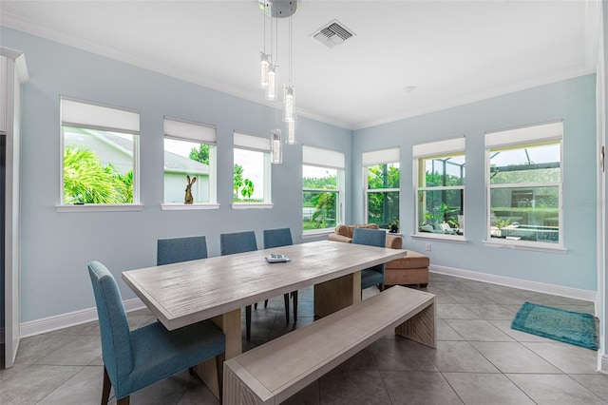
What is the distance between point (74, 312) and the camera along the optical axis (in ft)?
8.73

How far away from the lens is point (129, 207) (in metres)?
2.97

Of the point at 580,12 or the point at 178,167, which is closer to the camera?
the point at 580,12

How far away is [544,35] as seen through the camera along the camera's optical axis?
2615mm

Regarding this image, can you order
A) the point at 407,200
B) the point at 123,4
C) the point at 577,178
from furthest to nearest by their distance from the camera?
the point at 407,200, the point at 577,178, the point at 123,4

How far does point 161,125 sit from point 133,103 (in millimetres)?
358

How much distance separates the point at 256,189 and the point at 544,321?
3845 mm

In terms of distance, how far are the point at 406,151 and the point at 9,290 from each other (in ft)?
17.4

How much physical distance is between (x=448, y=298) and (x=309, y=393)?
247cm

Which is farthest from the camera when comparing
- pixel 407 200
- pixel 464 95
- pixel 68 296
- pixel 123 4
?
pixel 407 200

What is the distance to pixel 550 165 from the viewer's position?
11.7 ft

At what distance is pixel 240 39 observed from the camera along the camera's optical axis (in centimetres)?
267

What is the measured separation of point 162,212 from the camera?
10.5 feet

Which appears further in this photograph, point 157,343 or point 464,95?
point 464,95

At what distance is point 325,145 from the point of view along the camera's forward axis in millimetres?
5219

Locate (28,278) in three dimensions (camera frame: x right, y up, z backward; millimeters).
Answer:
(-2562, -701, -2438)

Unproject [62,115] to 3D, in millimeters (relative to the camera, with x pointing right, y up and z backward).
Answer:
(-2427, 872, -2635)

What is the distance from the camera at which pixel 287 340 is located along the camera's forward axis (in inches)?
61.2

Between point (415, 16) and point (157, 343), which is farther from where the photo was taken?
point (415, 16)

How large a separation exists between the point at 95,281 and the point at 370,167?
5.10 metres

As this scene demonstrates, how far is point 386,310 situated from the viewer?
6.66 ft

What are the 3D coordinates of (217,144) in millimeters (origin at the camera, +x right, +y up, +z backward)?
(-1212, 815, -3660)

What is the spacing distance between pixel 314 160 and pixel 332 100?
115 centimetres
